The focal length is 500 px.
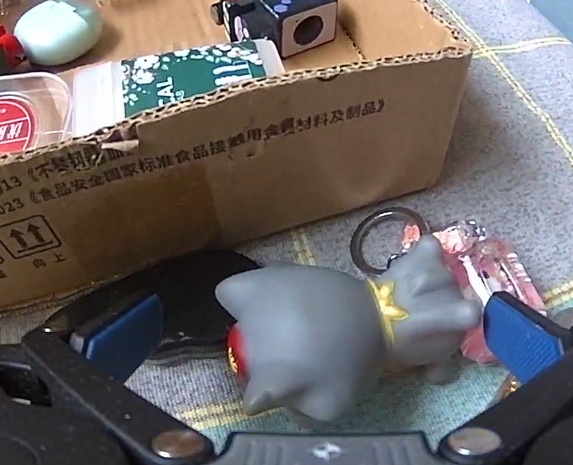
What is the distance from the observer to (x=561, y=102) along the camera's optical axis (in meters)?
0.254

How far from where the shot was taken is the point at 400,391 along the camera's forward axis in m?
0.171

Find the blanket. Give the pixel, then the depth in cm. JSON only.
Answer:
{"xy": [569, 142], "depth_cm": 23.5}

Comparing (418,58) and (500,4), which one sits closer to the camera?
(418,58)

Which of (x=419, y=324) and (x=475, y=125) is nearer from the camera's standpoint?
(x=419, y=324)

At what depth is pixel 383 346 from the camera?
14.7 cm

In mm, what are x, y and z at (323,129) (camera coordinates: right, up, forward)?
(12, 34, 163)

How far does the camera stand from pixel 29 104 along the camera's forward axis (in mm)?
180

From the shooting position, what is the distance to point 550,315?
0.602ft

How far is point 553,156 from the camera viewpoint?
0.231 meters

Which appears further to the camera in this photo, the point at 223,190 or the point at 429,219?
the point at 429,219

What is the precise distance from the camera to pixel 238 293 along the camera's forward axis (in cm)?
15.9

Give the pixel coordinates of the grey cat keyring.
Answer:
(332,331)

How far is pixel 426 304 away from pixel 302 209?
2.69 inches

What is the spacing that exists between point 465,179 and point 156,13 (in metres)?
0.209

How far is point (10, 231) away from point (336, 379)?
0.375ft

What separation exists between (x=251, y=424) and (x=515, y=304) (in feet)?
0.318

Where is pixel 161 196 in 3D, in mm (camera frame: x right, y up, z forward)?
(-42, 11, 163)

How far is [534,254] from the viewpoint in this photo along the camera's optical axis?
20.0 centimetres
